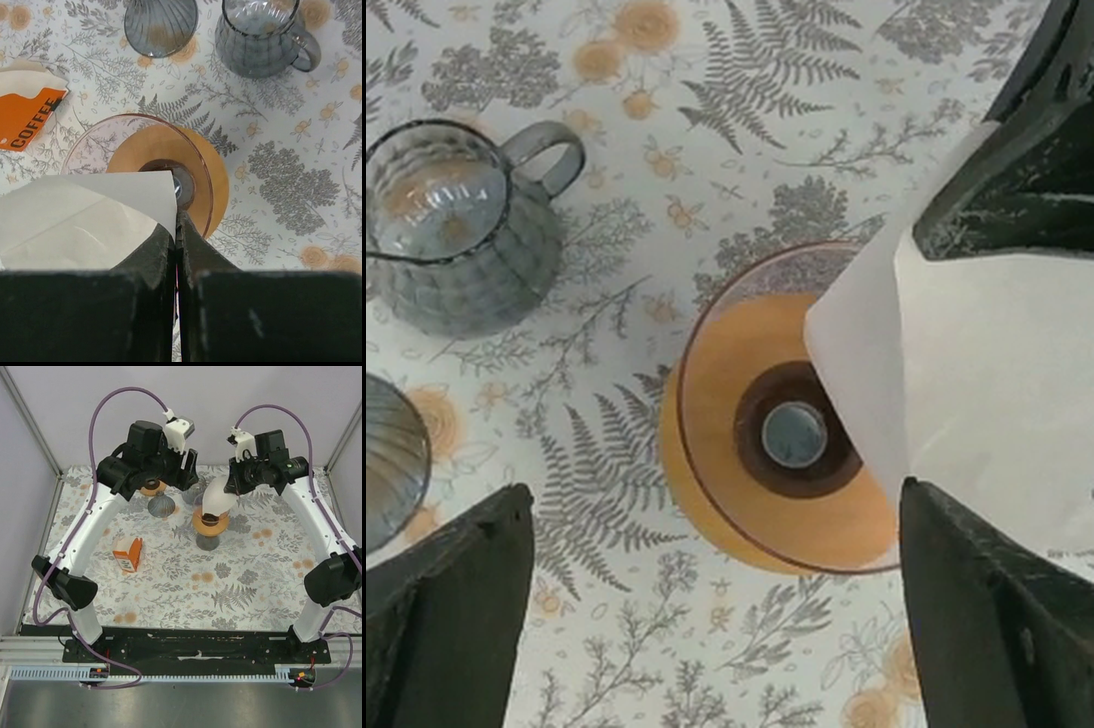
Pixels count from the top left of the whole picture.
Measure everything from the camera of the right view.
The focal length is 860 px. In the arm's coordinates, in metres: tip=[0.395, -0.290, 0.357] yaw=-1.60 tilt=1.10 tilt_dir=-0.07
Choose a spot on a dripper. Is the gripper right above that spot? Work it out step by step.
Dripper: pixel (745, 501)
Going straight down, the gripper lands at: (675, 568)
Offset right in the image: about 0.025 m
Offset up in the image: about 0.023 m
Image right, in the arm's axes = (cos(yaw), sin(yaw)) = (cos(-1.60), sin(-1.60)) = (-0.029, -1.000)
Image up, in the arm's axes = (-sin(yaw), cos(yaw)) = (1.000, -0.029)
Move = offset right * image right + offset up * image up = 0.025 * (-0.029, -1.000) + 0.023 * (1.000, -0.029) = (0.022, -0.026) m
Goal = tip + move = (0.395, -0.290) + (0.022, -0.026) = (0.417, -0.316) m
Length of the move = sqrt(0.022^2 + (-0.026)^2) = 0.034 m
Lined up (within 0.02 m)? 0.034 >= 0.02, so no
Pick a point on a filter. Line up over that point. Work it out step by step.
Filter: pixel (996, 381)
Going straight down, the gripper lands at: (675, 568)
Offset right in the image: about 0.084 m
Offset up in the image: about 0.042 m
Image right, in the arm's axes = (cos(yaw), sin(yaw)) = (cos(-1.60), sin(-1.60)) = (-0.029, -1.000)
Image up, in the arm's axes = (-sin(yaw), cos(yaw)) = (1.000, -0.029)
Move = offset right * image right + offset up * image up = 0.084 * (-0.029, -1.000) + 0.042 * (1.000, -0.029) = (0.040, -0.085) m
Goal = tip + move = (0.395, -0.290) + (0.040, -0.085) = (0.435, -0.375) m
Length of the move = sqrt(0.040^2 + (-0.085)^2) = 0.094 m
Already lined up (within 0.02 m)? 0.094 >= 0.02, so no
